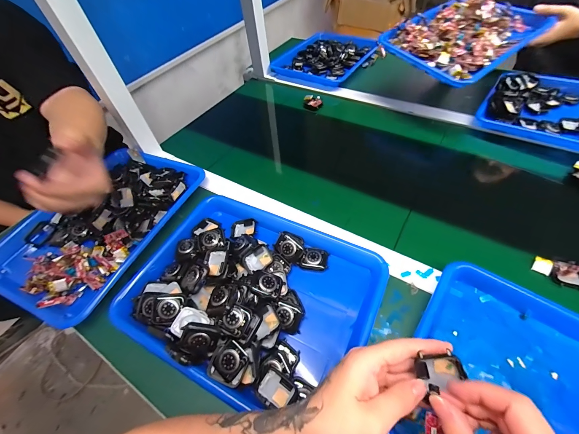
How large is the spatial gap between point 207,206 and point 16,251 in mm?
336

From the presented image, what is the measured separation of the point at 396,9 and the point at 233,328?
6.261 feet

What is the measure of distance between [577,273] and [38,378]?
5.262ft

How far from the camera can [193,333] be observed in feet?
1.01

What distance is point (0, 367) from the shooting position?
101.0 centimetres

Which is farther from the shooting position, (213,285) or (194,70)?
(194,70)

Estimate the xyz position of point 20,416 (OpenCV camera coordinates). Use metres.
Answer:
(-0.969, 0.720, 0.941)

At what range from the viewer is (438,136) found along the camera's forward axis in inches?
23.23

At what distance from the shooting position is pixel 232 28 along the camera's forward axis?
1273mm

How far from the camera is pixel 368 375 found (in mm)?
216

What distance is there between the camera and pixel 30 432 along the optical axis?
2.966 feet

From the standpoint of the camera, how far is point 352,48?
82.2 cm

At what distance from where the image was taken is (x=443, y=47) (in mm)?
564

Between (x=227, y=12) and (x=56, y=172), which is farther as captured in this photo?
(x=227, y=12)

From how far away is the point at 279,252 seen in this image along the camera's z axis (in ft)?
1.32

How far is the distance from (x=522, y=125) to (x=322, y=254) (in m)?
0.52

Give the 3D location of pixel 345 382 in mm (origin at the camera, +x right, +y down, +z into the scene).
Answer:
(46, 137, 216)

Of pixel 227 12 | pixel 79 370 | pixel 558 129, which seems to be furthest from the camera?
pixel 227 12

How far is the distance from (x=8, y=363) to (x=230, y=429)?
53.76 inches

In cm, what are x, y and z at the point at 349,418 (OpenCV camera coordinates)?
(4.7, 15.6, 20.3)

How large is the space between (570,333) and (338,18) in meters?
1.90

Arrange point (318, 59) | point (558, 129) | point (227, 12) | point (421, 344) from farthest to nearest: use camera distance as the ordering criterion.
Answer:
1. point (227, 12)
2. point (318, 59)
3. point (558, 129)
4. point (421, 344)
